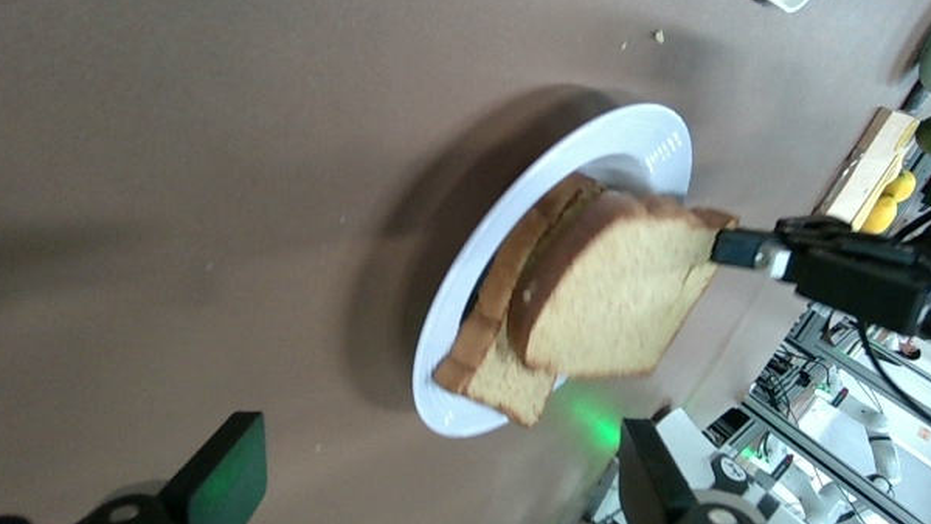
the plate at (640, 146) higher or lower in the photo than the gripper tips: higher
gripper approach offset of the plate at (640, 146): 16 cm
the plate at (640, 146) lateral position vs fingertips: 9 cm to the right
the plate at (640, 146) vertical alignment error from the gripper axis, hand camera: 9 cm up
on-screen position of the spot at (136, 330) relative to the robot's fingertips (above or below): above
